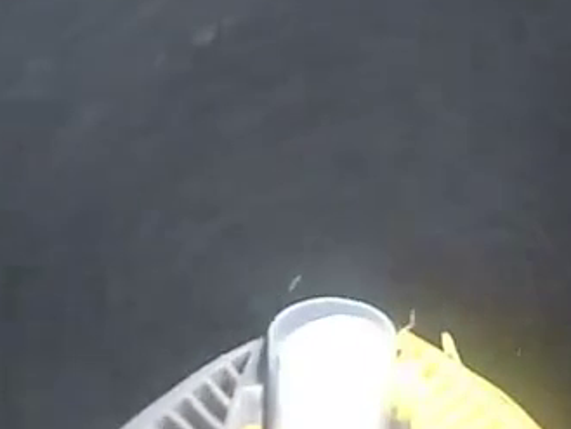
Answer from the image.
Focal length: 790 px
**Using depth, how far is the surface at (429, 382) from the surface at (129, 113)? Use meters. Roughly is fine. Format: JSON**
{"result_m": 0.06}

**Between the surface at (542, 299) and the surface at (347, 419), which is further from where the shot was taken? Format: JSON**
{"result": "surface at (542, 299)"}

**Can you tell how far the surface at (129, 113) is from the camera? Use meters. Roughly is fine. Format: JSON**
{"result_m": 0.13}

